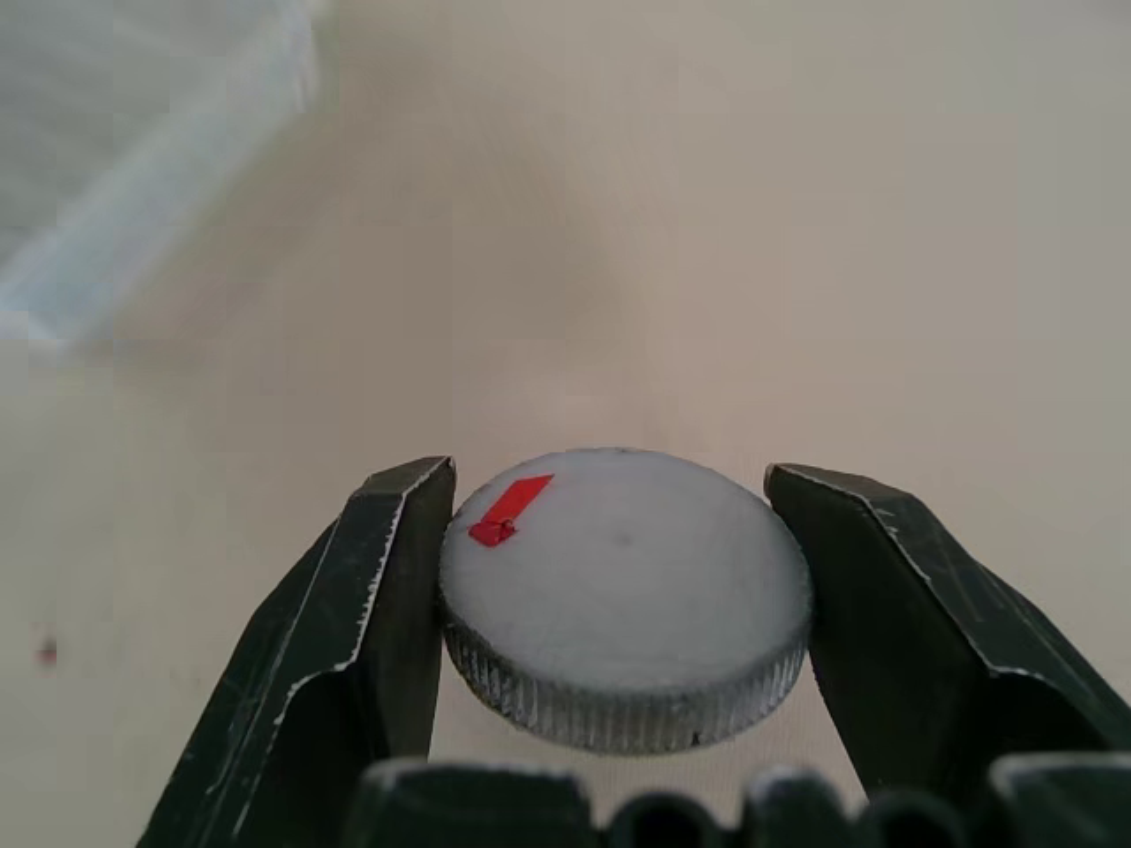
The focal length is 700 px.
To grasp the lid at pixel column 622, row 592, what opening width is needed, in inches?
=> My estimate is 1.7 inches.
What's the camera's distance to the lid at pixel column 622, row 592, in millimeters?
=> 78 millimeters, roughly.
